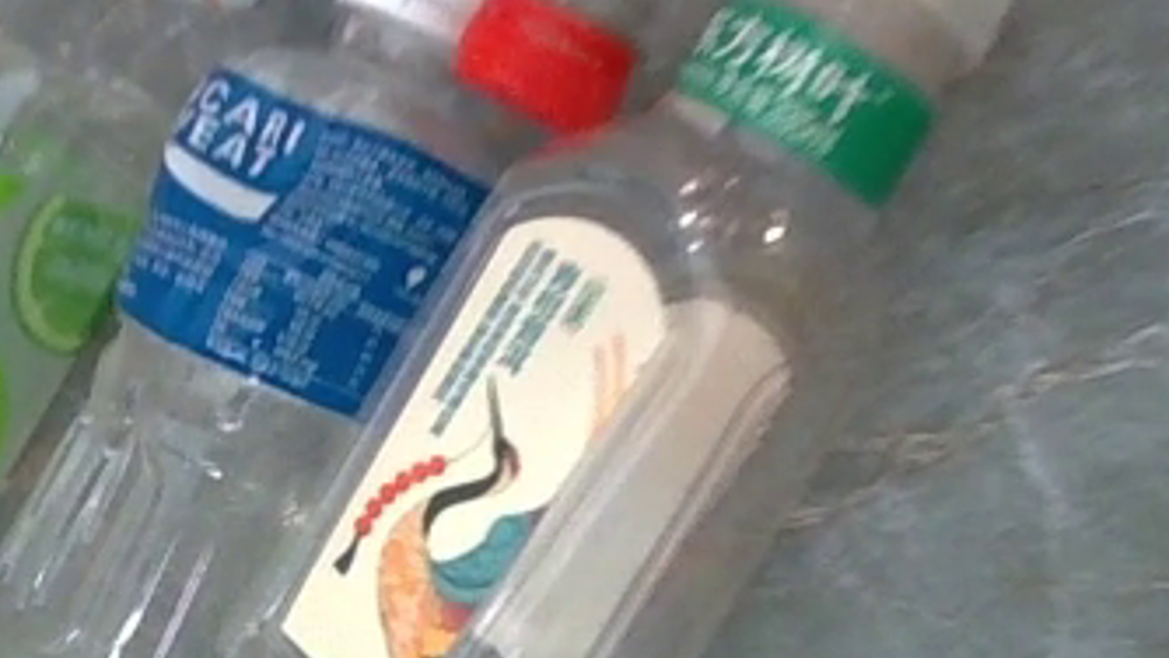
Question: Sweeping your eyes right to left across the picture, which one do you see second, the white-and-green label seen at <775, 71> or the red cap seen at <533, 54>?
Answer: The red cap.

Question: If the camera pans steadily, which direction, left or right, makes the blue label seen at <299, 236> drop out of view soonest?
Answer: Right.

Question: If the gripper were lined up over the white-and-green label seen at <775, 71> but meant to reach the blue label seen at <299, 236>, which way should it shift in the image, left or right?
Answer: Left.

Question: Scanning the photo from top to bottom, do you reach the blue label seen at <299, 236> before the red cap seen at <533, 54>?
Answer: No.

